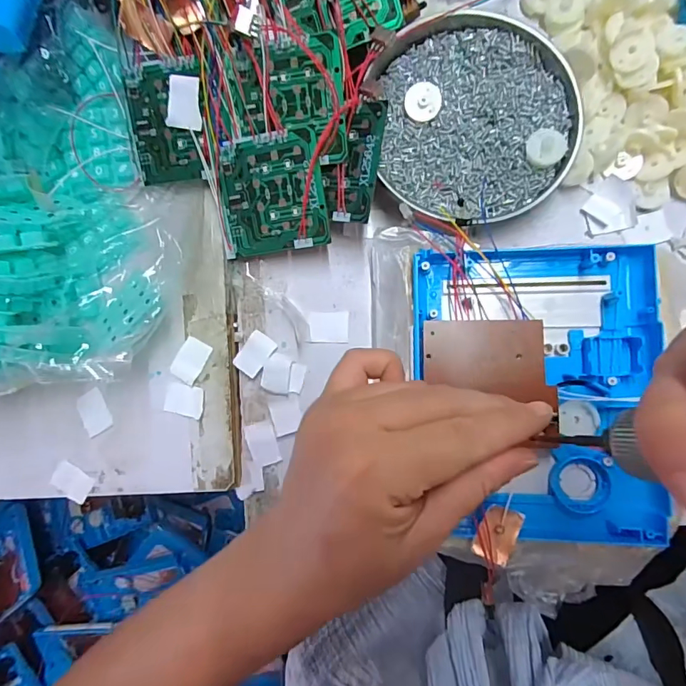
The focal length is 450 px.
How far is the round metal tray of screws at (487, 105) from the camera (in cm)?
28.6
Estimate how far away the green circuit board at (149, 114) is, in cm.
29.0
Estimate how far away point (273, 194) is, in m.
0.29
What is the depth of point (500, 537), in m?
0.24
